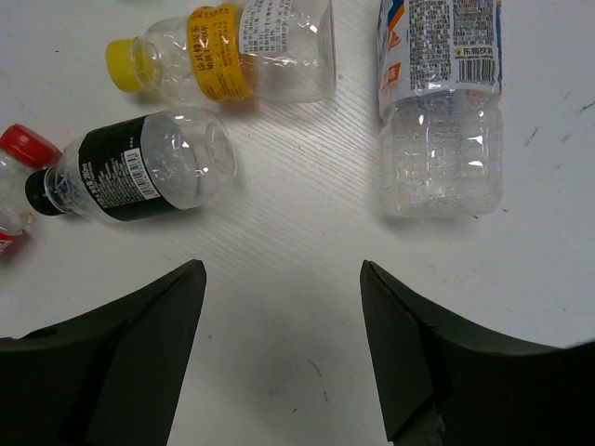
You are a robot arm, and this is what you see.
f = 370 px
In camera coordinates, point (x=283, y=251) has a depth of 26.8 cm.
Looking at point (x=324, y=314) and point (x=469, y=122), what sits nearer the lens is point (x=469, y=122).
From where the picture was taken, point (x=359, y=132) is about 26.2 cm away.
The actual distance between point (x=469, y=122) and point (x=283, y=251) is close to 14.7 cm.
